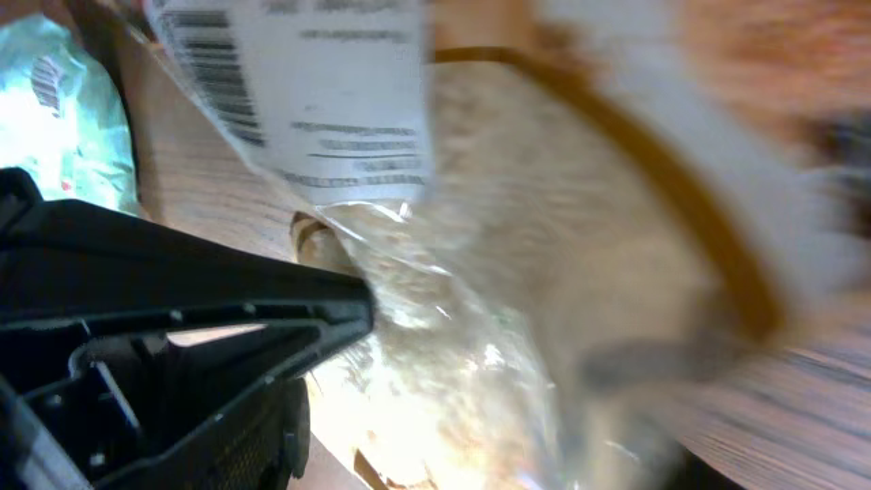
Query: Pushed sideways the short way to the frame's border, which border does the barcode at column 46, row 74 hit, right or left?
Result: left
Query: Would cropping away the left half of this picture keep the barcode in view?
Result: no
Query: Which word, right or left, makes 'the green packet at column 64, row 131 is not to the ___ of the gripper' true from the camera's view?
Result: right
